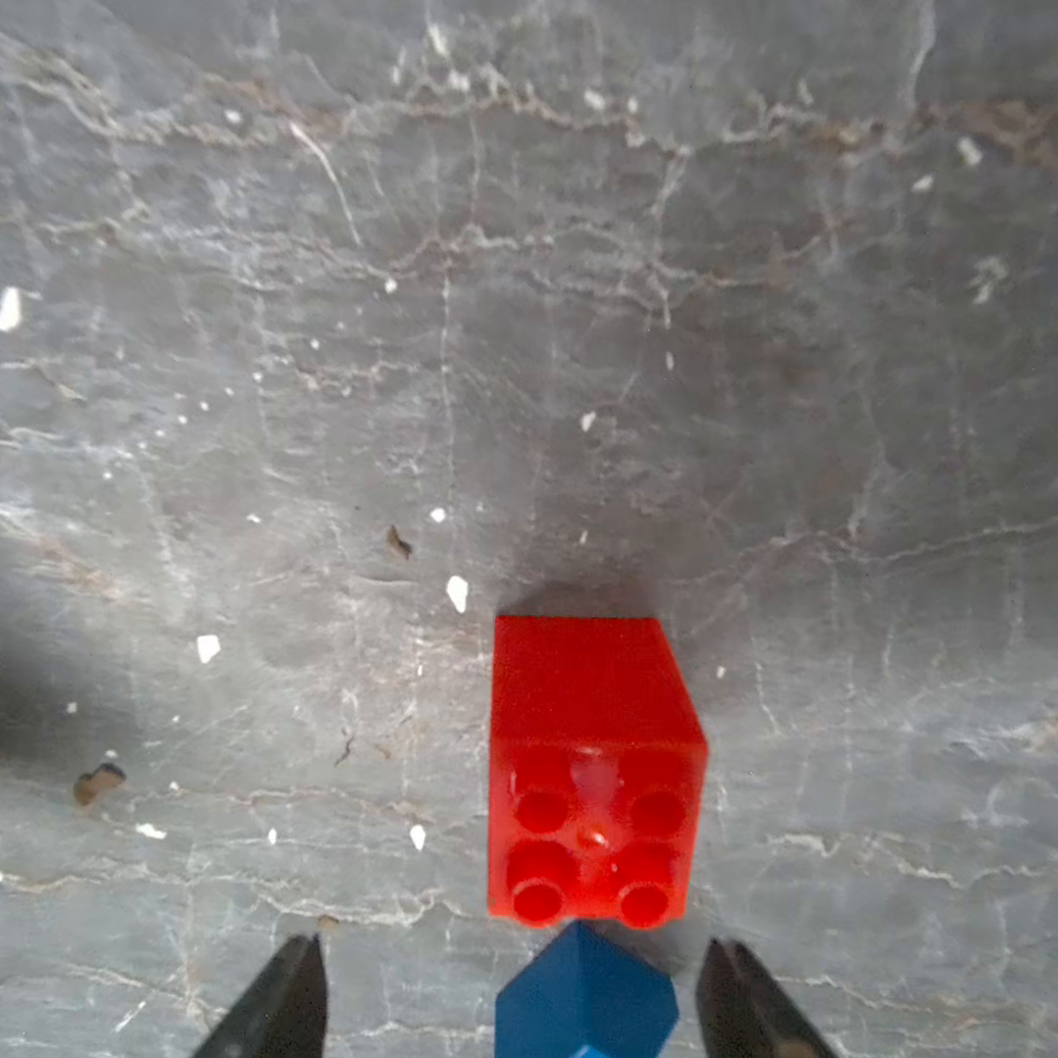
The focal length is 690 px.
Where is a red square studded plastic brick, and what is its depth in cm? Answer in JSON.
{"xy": [596, 729], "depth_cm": 10.2}
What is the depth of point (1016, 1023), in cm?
17.7
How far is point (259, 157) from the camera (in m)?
0.103
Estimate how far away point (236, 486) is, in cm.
12.3
